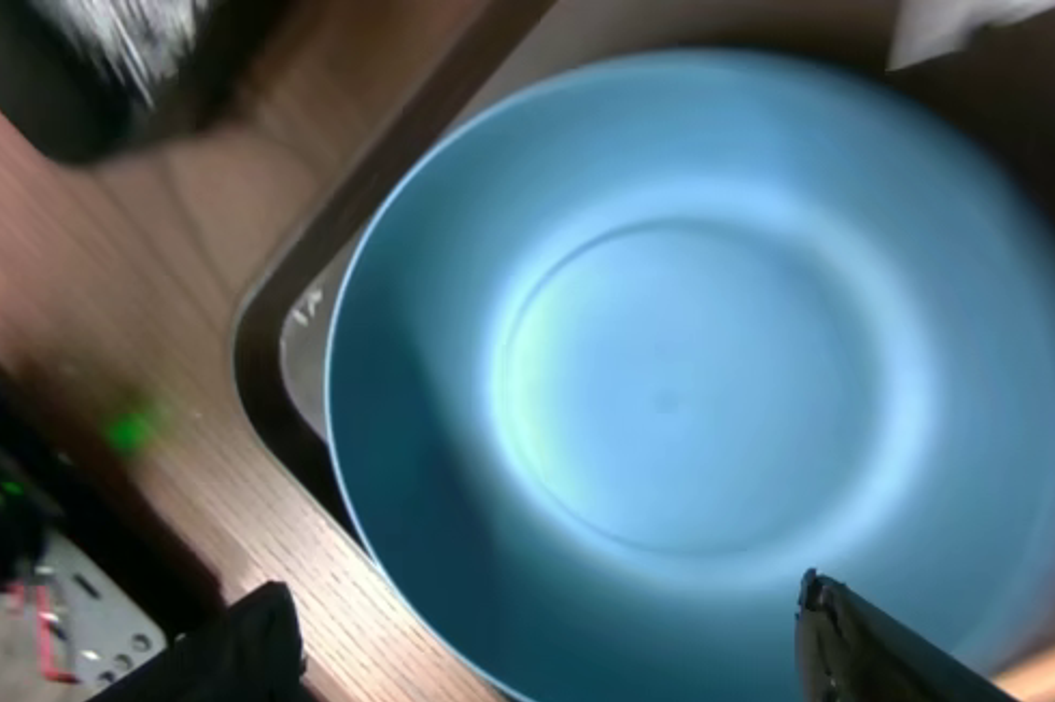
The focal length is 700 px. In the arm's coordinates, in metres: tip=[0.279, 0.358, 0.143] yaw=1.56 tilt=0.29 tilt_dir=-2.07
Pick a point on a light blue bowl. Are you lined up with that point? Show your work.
Light blue bowl: at (720, 364)
Where the gripper would land: (649, 362)
Error right in the image ≈ 0.023 m
Error up in the image ≈ 0.000 m
Image right, in the arm's axes = (cos(yaw), sin(yaw)) = (cos(1.56), sin(1.56)) = (0.011, 1.000)
Image up, in the arm's axes = (-sin(yaw), cos(yaw)) = (-1.000, 0.011)
Move = error right · image right + error up · image up = 0.023 · (0.011, 1.000) + 0.000 · (-1.000, 0.011) = (0.000, 0.023) m
New position = tip + move = (0.279, 0.358) + (0.000, 0.023) = (0.279, 0.381) m
Length of the move = √(0.000² + 0.023²) = 0.023 m
Lined up (within 0.02 m)? 0.023 ≥ 0.02, so no
